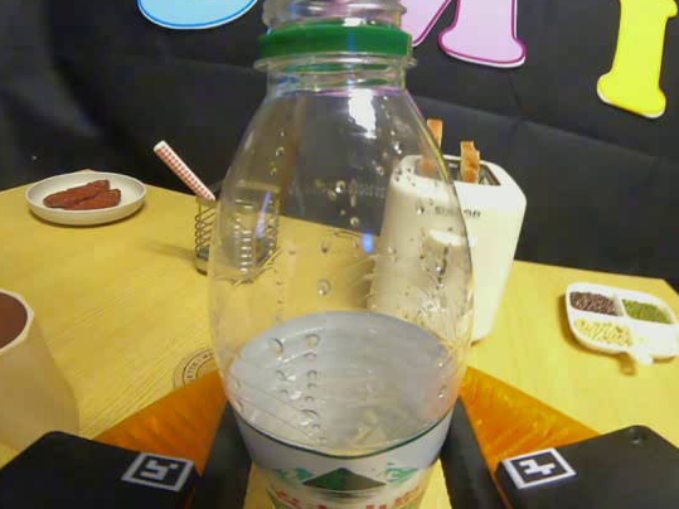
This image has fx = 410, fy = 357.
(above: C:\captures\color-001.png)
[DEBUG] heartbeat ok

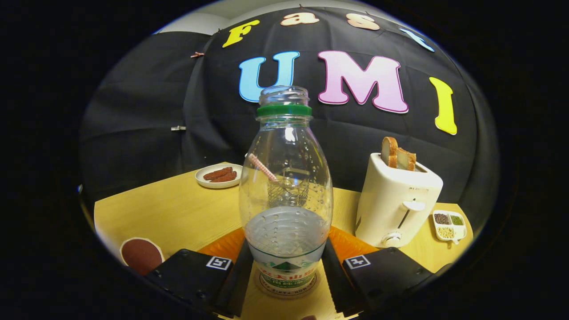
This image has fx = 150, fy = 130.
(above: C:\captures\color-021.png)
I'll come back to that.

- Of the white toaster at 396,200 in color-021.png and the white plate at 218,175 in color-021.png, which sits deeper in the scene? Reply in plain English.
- Between the white plate at 218,175 in color-021.png and the white toaster at 396,200 in color-021.png, the one that lies farther from the camera is the white plate.
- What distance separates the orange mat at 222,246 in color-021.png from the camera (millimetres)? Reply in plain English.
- The picture puts the orange mat at 222,246 in color-021.png at a depth of 88 mm.
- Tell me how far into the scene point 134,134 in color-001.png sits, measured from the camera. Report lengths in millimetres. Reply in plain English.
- The camera's distance to point 134,134 in color-001.png comes out to 758 mm.
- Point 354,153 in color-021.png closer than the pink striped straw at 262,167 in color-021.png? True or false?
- false
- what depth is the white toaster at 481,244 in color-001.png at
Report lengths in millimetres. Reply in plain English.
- Seen from the camera, the white toaster at 481,244 in color-001.png lies at a depth of 330 mm.
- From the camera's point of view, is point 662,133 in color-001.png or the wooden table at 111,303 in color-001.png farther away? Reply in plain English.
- As for the wooden table at 111,303 in color-001.png and point 662,133 in color-001.png, the farther away is point 662,133 in color-001.png.
